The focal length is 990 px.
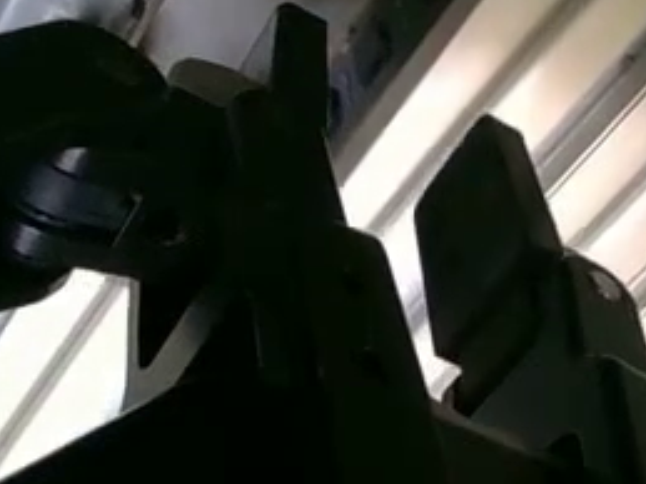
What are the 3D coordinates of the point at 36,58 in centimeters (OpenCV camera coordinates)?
(-3.0, -1.9, 10.2)

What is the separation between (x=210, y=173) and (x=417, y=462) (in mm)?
43

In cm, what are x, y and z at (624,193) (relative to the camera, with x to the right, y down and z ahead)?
(6.2, -1.0, 20.3)

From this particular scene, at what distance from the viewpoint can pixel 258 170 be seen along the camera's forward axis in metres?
0.104

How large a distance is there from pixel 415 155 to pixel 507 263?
7.8cm

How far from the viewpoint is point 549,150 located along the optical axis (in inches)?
7.72

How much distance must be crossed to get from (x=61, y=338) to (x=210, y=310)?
0.132m

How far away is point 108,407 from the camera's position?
23.5 cm

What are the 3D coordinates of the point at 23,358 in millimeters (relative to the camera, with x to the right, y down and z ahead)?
(-66, 25, 224)

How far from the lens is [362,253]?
94mm

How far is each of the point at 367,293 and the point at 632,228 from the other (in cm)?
13.4

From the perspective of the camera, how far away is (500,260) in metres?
0.122

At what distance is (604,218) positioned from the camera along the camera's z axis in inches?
8.13

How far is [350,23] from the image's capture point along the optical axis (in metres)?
0.172

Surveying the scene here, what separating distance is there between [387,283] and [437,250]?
49 millimetres

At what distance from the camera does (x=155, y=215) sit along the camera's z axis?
10.4cm

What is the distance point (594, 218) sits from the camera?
0.677 feet

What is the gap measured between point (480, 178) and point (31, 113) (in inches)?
2.61
